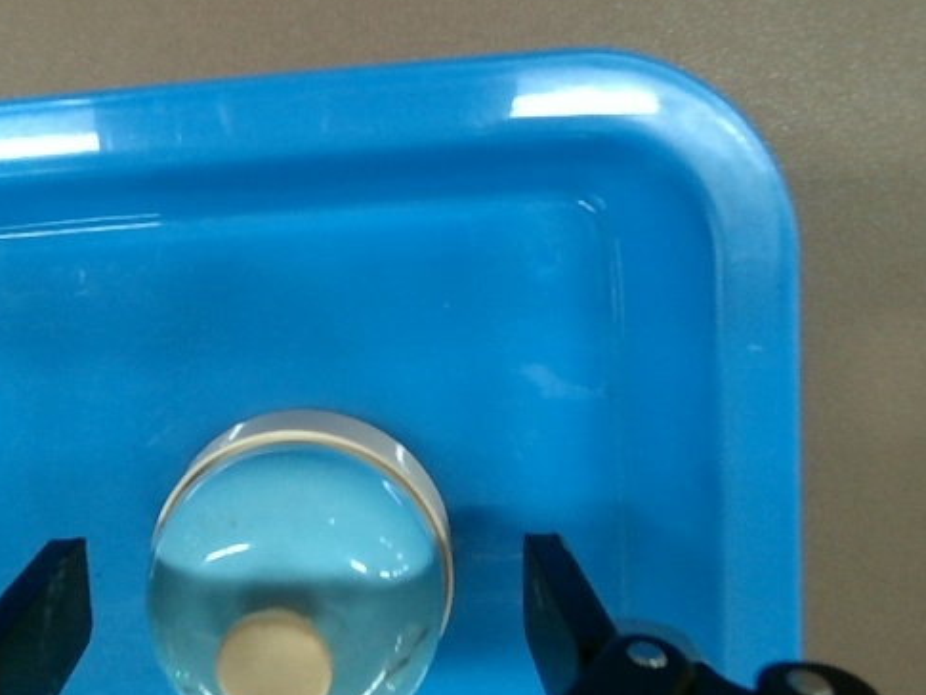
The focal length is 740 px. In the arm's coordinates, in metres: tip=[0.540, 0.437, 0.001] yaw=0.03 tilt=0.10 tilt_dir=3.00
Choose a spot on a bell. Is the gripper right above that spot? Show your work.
Bell: at (304, 573)
Going straight down, the gripper lands at: (305, 548)
Offset right in the picture ≈ 0.005 m
Offset up in the picture ≈ 0.012 m (as if seen from straight overhead; perspective puts the point's pixel below the landing spot)
Picture right, in the arm's axes = (cos(yaw), sin(yaw)) = (cos(0.03), sin(0.03)) = (1.000, 0.030)
Picture up, in the arm's axes = (-sin(yaw), cos(yaw)) = (-0.030, 1.000)
Move = offset right · picture right + offset up · picture up = 0.005 · (1.000, 0.030) + 0.012 · (-0.030, 1.000) = (0.005, 0.012) m
Target = tip + move = (0.540, 0.437) + (0.005, 0.012) = (0.545, 0.449) m
Length of the move = √(0.005² + 0.012²) = 0.013 m
Lined up (within 0.02 m)? 0.013 < 0.02, so yes
